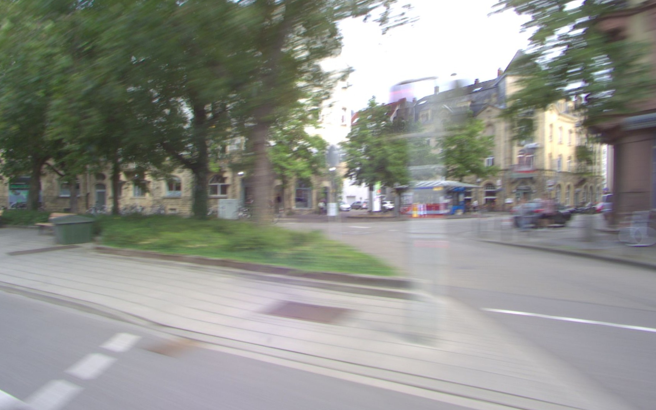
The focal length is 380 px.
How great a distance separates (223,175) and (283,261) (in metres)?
29.6

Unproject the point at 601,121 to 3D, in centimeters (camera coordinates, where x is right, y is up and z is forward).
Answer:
(1058, 312, 1468)

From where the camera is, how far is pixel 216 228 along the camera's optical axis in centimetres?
1150

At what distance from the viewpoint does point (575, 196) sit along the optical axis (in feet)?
185

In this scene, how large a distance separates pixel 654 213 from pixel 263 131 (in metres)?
14.3

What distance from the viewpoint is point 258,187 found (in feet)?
29.3

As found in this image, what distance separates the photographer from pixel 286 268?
6971 mm

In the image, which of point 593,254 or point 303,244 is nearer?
point 303,244

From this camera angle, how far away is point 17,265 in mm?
8475

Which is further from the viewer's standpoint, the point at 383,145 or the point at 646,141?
the point at 383,145

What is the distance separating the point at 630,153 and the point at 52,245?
66.5ft

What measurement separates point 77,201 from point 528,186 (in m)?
50.6

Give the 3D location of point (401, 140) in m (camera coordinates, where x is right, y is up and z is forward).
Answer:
(0.80, 0.68, 4.10)

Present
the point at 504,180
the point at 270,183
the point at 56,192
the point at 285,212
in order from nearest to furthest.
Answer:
the point at 270,183 < the point at 285,212 < the point at 56,192 < the point at 504,180

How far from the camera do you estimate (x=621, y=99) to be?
36.1ft

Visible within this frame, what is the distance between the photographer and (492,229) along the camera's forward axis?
65.1 ft

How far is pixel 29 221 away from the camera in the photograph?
17915 millimetres

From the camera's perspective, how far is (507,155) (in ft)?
161

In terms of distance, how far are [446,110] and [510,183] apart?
166 ft

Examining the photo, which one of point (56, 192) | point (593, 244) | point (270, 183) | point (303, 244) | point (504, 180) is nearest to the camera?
point (303, 244)

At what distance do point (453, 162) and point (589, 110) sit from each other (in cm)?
2701

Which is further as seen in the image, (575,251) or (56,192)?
(56,192)

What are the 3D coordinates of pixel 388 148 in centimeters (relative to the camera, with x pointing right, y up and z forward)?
(428, 383, 2687)
